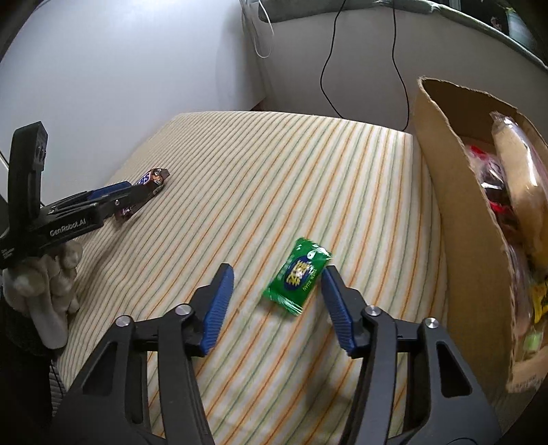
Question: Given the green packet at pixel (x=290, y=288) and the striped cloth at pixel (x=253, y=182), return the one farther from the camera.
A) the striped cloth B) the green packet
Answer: A)

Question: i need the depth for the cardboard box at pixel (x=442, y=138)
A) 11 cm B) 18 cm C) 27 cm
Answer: A)

